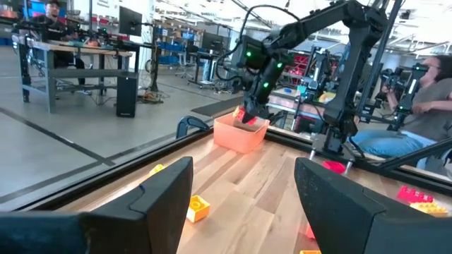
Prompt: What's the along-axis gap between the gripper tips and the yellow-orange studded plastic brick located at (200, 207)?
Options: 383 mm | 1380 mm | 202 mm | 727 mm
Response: 202 mm

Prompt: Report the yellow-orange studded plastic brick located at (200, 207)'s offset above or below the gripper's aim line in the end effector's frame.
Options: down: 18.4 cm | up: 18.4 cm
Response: down: 18.4 cm

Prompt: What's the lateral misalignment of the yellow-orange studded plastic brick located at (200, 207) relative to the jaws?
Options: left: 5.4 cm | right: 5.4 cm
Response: left: 5.4 cm

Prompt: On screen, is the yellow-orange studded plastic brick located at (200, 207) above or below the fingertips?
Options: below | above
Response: below

